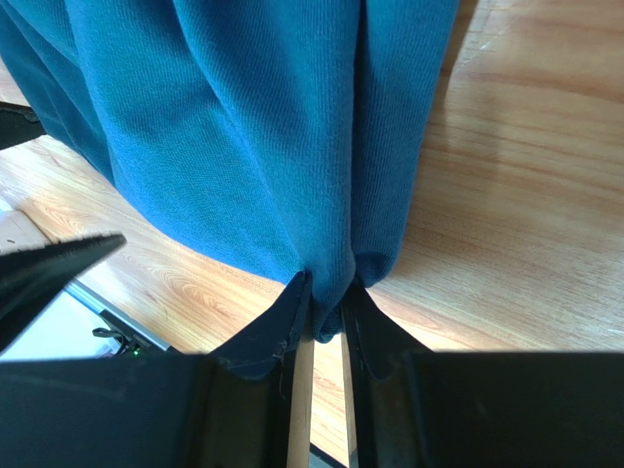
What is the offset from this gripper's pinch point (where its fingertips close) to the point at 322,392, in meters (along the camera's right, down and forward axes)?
(0.001, 0.083, 0.113)

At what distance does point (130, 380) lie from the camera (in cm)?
3.3

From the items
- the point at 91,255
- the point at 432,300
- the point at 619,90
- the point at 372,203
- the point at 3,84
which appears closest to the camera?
the point at 619,90

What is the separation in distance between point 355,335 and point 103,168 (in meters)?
0.15

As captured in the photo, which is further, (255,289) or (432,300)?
(255,289)

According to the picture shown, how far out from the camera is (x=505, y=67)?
3.00 inches

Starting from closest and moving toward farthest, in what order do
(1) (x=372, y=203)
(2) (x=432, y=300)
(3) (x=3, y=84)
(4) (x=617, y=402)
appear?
(4) (x=617, y=402) < (1) (x=372, y=203) < (2) (x=432, y=300) < (3) (x=3, y=84)

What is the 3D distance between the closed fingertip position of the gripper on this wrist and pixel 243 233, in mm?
34

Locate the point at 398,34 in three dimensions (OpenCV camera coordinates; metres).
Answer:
(0.017, -0.039, 0.081)

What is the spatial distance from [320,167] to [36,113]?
0.531ft

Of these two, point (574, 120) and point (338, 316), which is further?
point (338, 316)

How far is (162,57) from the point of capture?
0.388 ft

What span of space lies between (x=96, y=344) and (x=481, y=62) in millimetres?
903

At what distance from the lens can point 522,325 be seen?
0.383 ft

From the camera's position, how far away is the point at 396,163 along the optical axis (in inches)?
3.92

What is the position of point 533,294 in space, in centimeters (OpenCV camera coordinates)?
(5.8, 1.6, 10.7)

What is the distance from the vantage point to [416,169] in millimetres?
102

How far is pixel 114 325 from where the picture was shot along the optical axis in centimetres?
57.1

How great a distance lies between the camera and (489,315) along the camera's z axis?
12.2 centimetres

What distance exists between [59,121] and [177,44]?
0.11m

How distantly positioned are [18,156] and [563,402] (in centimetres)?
40.3

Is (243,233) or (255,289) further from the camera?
(255,289)

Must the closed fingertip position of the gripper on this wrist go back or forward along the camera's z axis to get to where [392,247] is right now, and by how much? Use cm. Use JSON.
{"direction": "back", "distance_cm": 3.1}

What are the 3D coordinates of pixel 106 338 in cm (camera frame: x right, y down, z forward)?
(-29.3, 15.1, 61.0)

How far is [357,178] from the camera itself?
0.11 meters

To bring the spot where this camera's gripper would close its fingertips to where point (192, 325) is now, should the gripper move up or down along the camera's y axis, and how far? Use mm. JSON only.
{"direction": "down", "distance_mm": 59}

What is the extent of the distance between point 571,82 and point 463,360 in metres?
0.06
